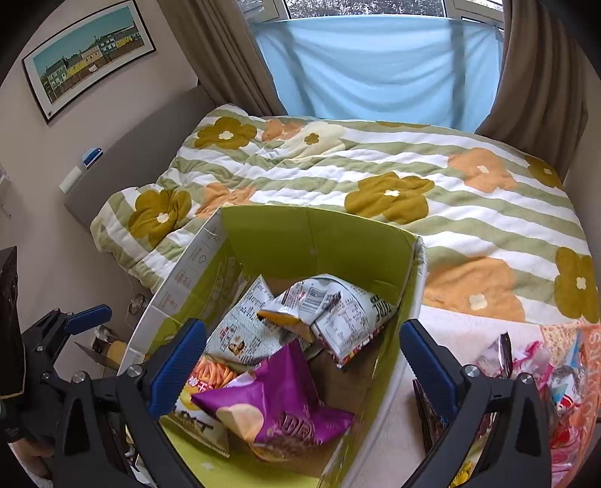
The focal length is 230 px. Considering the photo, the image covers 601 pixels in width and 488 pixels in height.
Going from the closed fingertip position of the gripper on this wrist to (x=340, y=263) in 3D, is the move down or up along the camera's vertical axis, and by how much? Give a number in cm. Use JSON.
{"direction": "up", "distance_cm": 2.8}

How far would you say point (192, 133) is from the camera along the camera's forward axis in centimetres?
95.2

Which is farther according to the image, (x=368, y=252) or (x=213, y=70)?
(x=213, y=70)

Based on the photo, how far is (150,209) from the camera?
0.737 metres

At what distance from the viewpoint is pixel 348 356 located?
17.5cm

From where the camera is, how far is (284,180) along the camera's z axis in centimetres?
79.5

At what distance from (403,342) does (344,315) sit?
0.280ft

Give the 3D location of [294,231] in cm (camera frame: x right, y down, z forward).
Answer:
(-0.7, -2.7, 25.0)

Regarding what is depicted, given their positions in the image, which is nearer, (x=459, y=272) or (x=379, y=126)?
(x=459, y=272)

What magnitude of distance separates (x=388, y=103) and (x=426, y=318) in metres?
1.189

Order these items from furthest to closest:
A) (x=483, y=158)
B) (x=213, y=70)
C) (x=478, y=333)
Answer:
(x=213, y=70), (x=483, y=158), (x=478, y=333)

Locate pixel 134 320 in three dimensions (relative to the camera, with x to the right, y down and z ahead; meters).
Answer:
(-0.815, 0.318, 0.886)

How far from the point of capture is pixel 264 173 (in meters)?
0.846

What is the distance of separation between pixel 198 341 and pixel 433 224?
0.586 meters

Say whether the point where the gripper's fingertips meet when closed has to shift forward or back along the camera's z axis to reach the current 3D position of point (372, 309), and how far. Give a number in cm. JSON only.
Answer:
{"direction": "forward", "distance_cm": 6.7}

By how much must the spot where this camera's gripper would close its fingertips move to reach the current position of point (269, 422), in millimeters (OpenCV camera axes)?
(-25, 95, 17)

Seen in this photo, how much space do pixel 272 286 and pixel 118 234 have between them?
0.751 m

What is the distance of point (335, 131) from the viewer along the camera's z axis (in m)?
0.849

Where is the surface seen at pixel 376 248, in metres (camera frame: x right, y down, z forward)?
(0.073, -0.007, 0.212)

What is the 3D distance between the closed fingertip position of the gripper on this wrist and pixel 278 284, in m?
0.180

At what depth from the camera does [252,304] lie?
0.248 m

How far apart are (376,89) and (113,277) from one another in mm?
1590

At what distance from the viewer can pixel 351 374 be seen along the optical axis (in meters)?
0.223

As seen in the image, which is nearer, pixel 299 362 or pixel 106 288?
pixel 299 362

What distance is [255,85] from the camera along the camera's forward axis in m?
1.015

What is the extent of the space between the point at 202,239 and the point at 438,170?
0.735 meters

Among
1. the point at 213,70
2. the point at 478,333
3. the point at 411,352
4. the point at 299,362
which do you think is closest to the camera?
the point at 411,352
